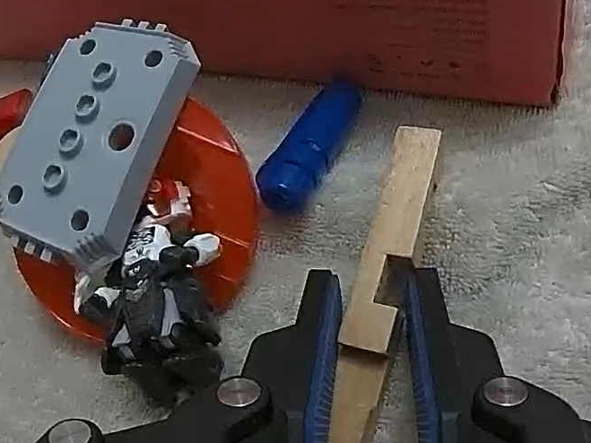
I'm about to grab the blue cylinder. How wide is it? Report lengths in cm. 1.4 cm
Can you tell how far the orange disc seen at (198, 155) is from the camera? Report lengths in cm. 13.3 cm
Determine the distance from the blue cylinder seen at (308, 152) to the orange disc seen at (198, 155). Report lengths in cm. 2.8 cm
